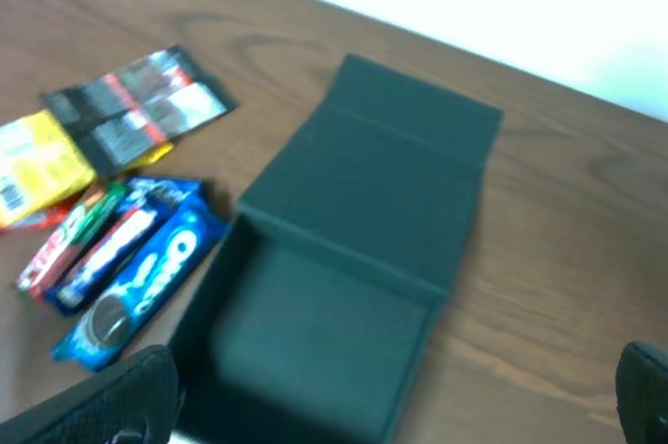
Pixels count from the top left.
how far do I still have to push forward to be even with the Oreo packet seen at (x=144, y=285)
27.3 cm or so.
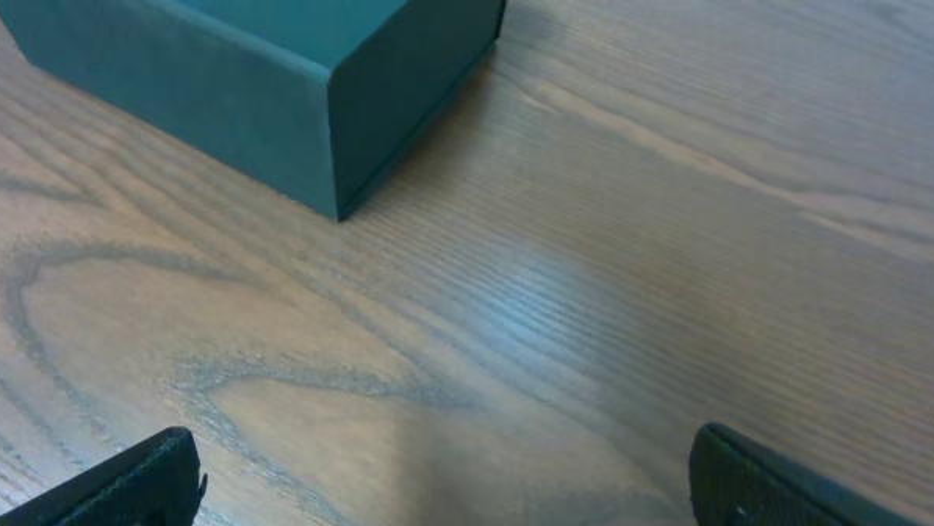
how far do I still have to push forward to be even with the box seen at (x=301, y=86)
12.0 cm or so.
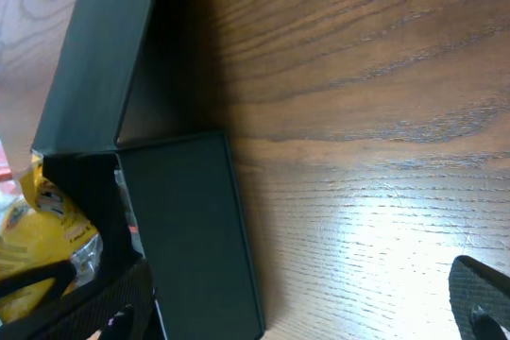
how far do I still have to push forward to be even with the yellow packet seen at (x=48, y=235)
12.5 cm or so.
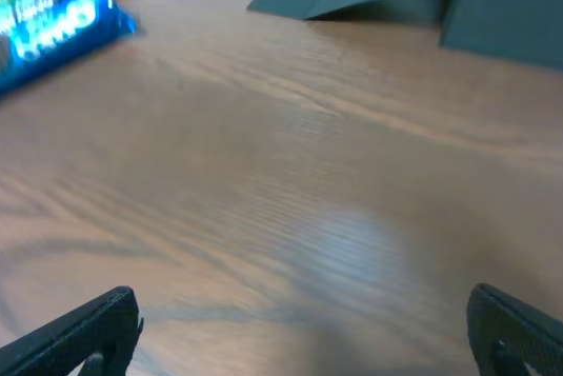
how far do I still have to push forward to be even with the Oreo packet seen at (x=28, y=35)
26.2 cm or so.
